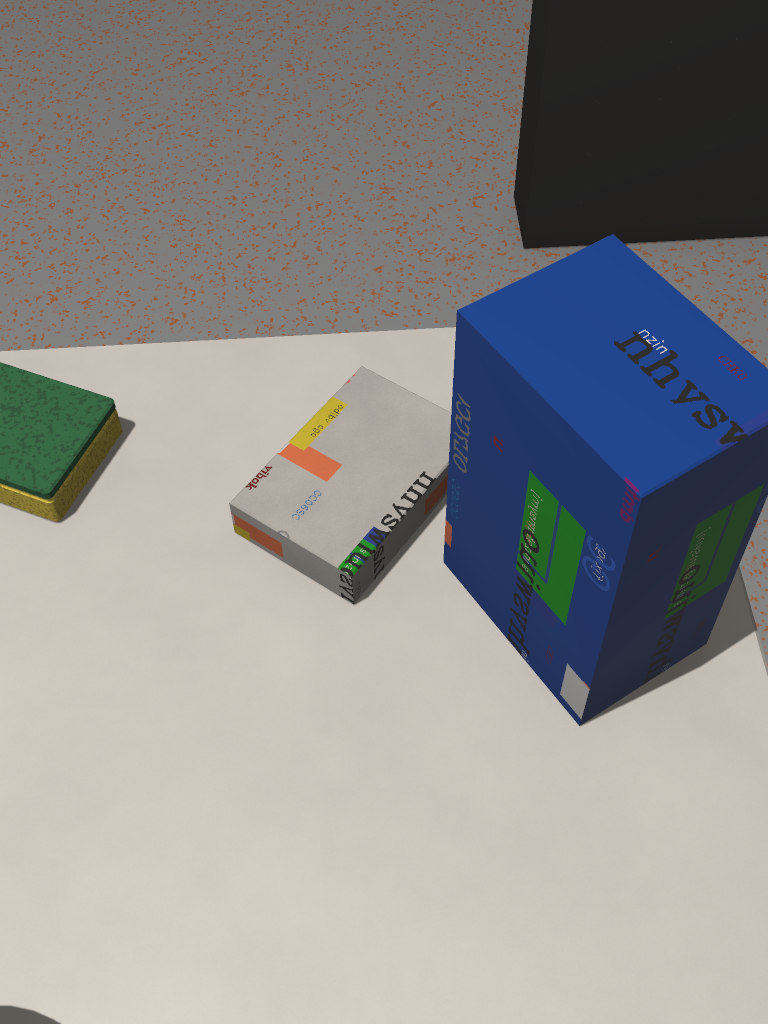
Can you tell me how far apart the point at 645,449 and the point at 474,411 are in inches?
3.17

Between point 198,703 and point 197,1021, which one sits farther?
point 198,703

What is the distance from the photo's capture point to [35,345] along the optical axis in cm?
167.0

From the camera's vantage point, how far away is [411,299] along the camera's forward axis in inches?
67.53

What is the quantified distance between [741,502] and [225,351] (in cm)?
29.4

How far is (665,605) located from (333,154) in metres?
1.587

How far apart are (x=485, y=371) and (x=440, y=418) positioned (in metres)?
0.141

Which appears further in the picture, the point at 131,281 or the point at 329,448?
the point at 131,281

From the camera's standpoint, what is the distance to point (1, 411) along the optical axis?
0.560 meters

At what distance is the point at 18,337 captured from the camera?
1.679 metres

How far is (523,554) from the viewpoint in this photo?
1.503ft

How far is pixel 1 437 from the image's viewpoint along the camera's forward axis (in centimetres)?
55.1

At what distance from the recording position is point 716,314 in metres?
1.692

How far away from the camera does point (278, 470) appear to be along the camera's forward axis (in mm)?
538

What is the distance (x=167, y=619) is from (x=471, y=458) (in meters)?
0.156

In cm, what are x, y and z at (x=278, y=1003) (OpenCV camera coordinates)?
(-3.7, 17.4, 42.9)

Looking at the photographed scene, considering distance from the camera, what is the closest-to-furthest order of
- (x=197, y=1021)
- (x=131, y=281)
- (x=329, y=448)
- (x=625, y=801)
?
(x=197, y=1021)
(x=625, y=801)
(x=329, y=448)
(x=131, y=281)

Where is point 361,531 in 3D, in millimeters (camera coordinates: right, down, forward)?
(-10, 8, 518)

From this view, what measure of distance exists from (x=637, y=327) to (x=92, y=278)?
1460mm

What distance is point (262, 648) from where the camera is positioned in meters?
0.513

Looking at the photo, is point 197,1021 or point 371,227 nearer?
point 197,1021

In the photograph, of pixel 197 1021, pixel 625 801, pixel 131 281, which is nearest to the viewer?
pixel 197 1021

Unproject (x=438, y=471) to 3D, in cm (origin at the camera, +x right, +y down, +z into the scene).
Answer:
(2.4, -1.8, 53.7)
